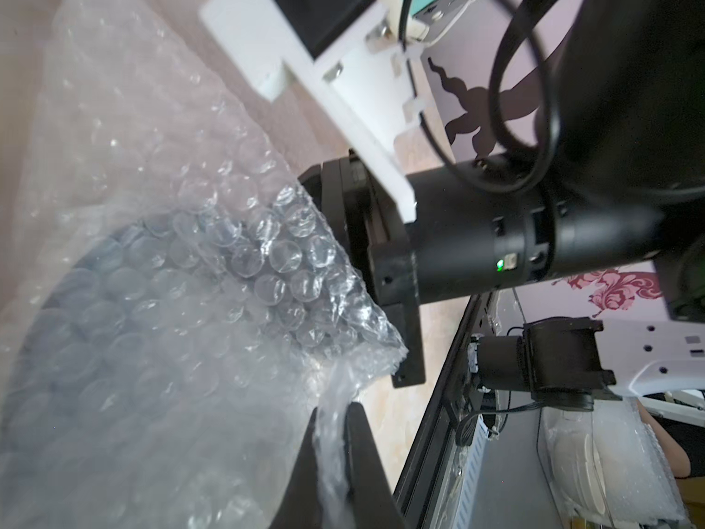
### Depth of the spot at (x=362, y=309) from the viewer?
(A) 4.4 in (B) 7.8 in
(A) 4.4 in

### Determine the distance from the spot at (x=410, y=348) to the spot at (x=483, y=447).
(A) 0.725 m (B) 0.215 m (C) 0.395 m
(C) 0.395 m

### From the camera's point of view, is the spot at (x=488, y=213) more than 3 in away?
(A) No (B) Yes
(B) Yes

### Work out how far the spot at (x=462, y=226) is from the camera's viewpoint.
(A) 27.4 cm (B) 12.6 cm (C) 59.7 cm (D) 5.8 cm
(B) 12.6 cm

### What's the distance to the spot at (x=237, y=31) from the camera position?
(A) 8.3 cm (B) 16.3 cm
(A) 8.3 cm

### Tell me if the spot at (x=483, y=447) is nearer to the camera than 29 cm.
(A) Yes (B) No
(B) No

